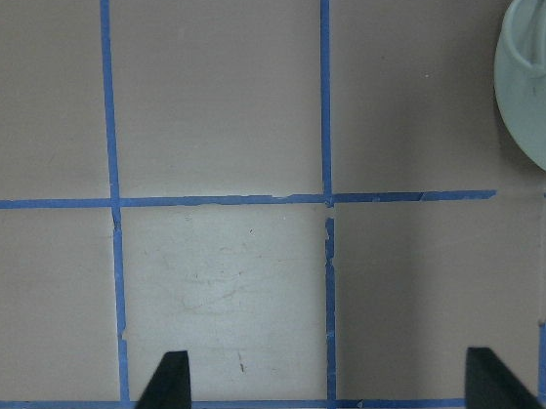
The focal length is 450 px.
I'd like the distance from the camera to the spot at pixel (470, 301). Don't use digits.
Five hundred five millimetres
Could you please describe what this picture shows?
It shows a pale, flat surface marked into a grid with strips of tape, with a rounded, light-coloured object partly in view at the upper right and dark gripper tips at the bottom edge.
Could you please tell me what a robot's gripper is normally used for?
It is normally used for grasping and holding objects.
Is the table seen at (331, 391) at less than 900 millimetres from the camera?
Yes
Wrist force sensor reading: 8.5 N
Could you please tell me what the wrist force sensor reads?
It reads 8.5 N.
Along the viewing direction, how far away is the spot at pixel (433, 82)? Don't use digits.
Four hundred eighty-four millimetres
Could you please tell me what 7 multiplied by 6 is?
It is 42.
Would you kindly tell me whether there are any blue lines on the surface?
Yes, there are.
